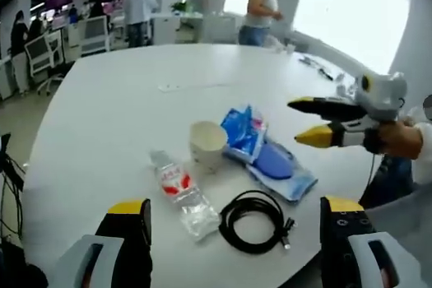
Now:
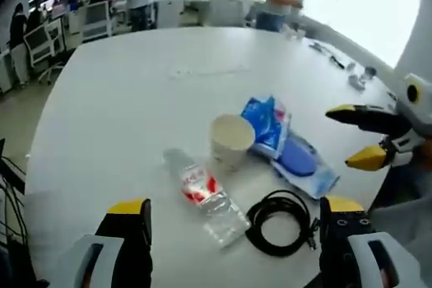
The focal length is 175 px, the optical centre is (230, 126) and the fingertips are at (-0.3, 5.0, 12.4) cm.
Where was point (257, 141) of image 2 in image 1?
[232, 146]
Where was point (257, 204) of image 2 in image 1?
[231, 204]
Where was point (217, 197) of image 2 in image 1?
[191, 193]
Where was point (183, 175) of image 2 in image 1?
[162, 172]
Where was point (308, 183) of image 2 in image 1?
[285, 185]
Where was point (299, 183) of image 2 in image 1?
[274, 186]
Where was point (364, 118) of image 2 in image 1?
[324, 109]
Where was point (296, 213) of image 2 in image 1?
[270, 213]
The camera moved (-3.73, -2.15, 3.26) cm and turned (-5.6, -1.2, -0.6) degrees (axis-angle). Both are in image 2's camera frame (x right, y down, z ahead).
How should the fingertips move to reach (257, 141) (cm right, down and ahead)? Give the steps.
In image 1: (232, 146)
Lens distortion: small
Without the rotation = (232, 146) rotated by (5.6, 1.2, 0.6) degrees = (236, 129)
Disparity in x = 236 - 257 = -21 px
Pixels from centre = 236 - 230 = 6 px
Depth = (focal length * move right - pixels from centre * move ahead) / disparity = (175 * (-3.73) - 6 * 3.26) / (-21) = (-652.75 - 19.56) / (-21) = -672.31 / (-21) = 32.0 cm
Right of the camera = (x - centre x) * depth / focal length = (257 - 230) * 32.0 / 175 = 4.9 cm
Down from the camera = (y - centre y) * depth / focal length = (141 - 126) * 32.0 / 175 = 2.7 cm
Offset = (right, down, depth) - fingertips = (4.9, 2.7, 32.0) - (-0.3, 5.0, 12.4) = (5.2, -2.3, 19.6) cm
Between the fingers? no
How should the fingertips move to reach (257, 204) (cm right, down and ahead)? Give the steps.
In image 1: (231, 204)
Lens distortion: too large to triangulate
Depth ~ 26.1 cm
Right of the camera ~ 4.4 cm
Down from the camera ~ 12.5 cm
Offset = (right, down, depth) - fingertips = (4.4, 12.5, 26.1) - (-0.3, 5.0, 12.4) = (4.7, 7.5, 13.7) cm
Between the fingers? no
